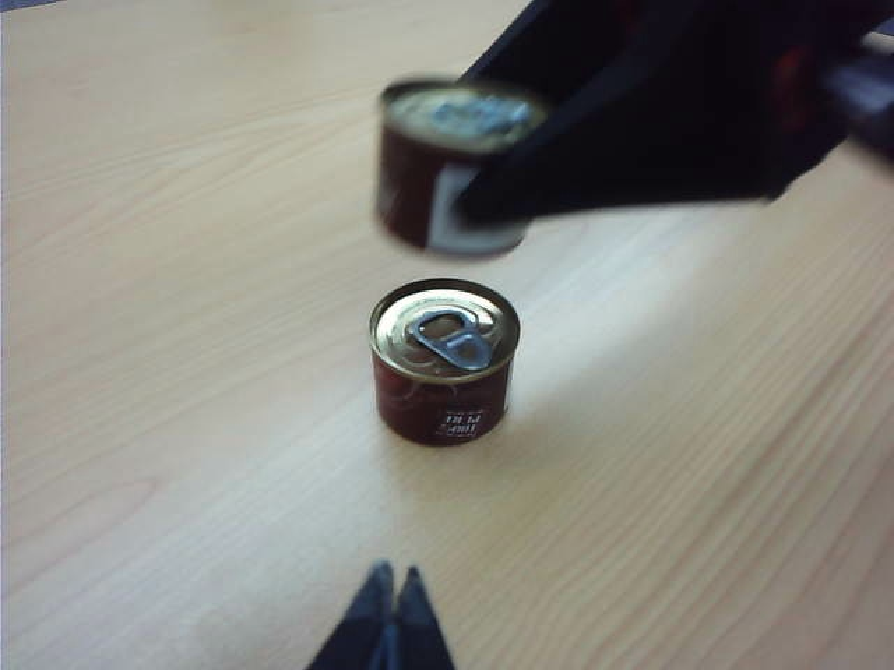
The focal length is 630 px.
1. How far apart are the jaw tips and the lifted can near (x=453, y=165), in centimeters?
12.0 cm, roughly.
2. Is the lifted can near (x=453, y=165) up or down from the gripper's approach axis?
Shift up.
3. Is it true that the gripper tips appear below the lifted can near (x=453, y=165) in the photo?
Yes.
